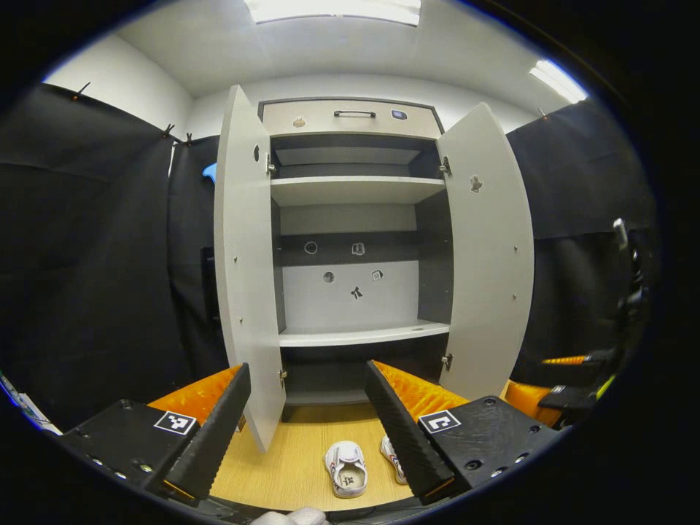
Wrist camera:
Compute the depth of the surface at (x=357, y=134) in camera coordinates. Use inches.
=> 19.8in
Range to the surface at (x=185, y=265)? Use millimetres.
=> 800mm
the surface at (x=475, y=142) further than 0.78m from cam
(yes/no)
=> no
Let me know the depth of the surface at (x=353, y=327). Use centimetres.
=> 71.3cm
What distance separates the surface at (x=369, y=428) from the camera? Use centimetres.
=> 49.1cm
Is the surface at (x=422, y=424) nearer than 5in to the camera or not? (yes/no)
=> yes
